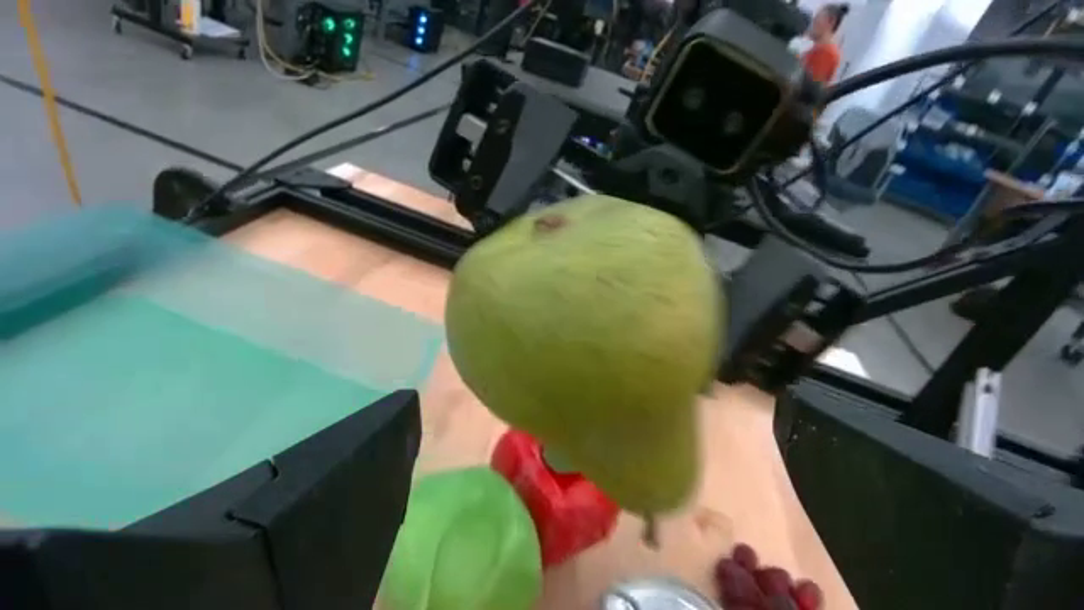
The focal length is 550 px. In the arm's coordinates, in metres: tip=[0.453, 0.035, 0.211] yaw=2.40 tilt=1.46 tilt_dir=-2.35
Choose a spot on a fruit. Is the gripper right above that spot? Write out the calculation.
Fruit: pixel (590, 348)
Where the gripper would land: below the image
Offset right in the image ≈ -0.001 m
Offset up in the image ≈ 0.018 m
Image right, in the arm's axes = (cos(yaw), sin(yaw)) = (cos(2.40), sin(2.40)) = (-0.737, 0.675)
Image up, in the arm's axes = (-sin(yaw), cos(yaw)) = (-0.675, -0.737)
Move = offset right × image right + offset up × image up = -0.001 × (-0.737, 0.675) + 0.018 × (-0.675, -0.737) = (-0.011, -0.014) m
New position = tip + move = (0.453, 0.035) + (-0.011, -0.014) = (0.442, 0.021) m
Length of the move = √((-0.011)² + (-0.014)²) = 0.018 m
Lined up (within 0.02 m)? 0.018 < 0.02, so yes
